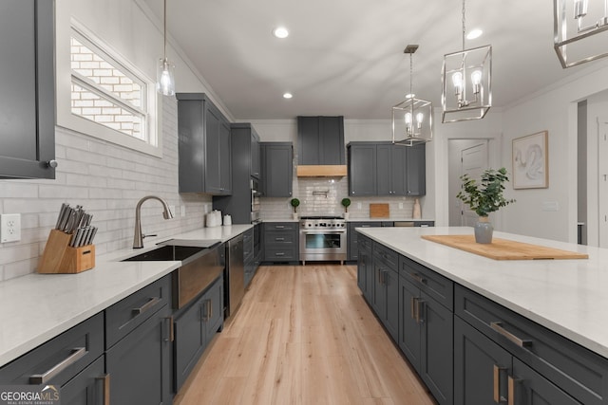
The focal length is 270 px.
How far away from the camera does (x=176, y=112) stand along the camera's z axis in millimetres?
2979

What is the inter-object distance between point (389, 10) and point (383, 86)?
65.4 inches

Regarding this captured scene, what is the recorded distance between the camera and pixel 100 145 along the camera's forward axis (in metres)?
1.85

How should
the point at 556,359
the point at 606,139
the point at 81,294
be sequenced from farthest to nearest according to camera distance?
1. the point at 606,139
2. the point at 81,294
3. the point at 556,359

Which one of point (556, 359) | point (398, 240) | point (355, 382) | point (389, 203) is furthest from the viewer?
point (389, 203)

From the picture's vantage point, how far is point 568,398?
0.75m

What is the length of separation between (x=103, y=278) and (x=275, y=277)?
3296 mm

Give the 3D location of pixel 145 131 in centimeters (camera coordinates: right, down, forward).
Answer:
(-145, -65, 248)

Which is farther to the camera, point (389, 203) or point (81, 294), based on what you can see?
point (389, 203)

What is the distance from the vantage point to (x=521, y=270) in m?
1.31

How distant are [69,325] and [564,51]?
2.20 m

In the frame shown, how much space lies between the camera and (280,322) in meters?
2.72

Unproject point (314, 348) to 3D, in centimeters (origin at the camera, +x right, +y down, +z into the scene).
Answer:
(9, 122, 225)

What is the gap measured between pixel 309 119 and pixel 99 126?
3.98 m

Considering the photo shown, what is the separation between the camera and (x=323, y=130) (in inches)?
210

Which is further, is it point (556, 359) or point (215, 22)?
point (215, 22)

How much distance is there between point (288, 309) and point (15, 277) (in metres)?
2.31

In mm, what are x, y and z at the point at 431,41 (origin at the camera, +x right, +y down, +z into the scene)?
(1396, -1764, 2957)

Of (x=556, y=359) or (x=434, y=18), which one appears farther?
(x=434, y=18)

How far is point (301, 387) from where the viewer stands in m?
1.79

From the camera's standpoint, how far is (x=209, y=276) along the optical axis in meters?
2.12

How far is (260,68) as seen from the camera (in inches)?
138

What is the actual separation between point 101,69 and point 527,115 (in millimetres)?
5905
